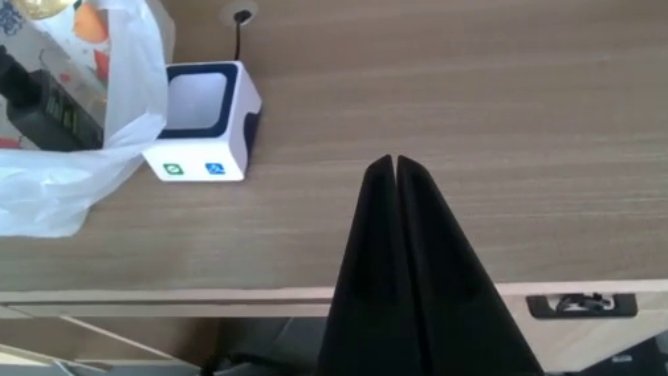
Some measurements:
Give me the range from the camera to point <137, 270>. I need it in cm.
40.9 centimeters.
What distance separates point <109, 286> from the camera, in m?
0.404 meters.
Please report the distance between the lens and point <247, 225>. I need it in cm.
41.8 centimeters.
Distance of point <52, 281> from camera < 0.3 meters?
No.
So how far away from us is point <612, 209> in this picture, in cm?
37.1 centimeters.
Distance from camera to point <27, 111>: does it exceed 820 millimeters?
No.
